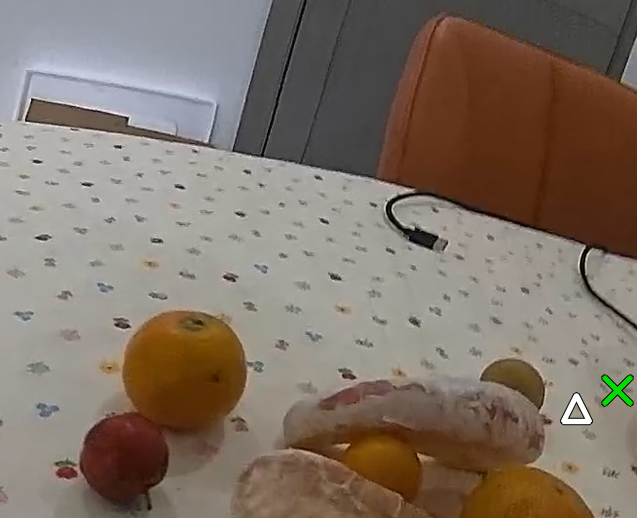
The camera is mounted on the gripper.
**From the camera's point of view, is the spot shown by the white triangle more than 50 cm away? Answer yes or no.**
No

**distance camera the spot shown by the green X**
Approximately 34.3 cm.

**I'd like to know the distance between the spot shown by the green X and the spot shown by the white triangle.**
roughly 4.8 cm

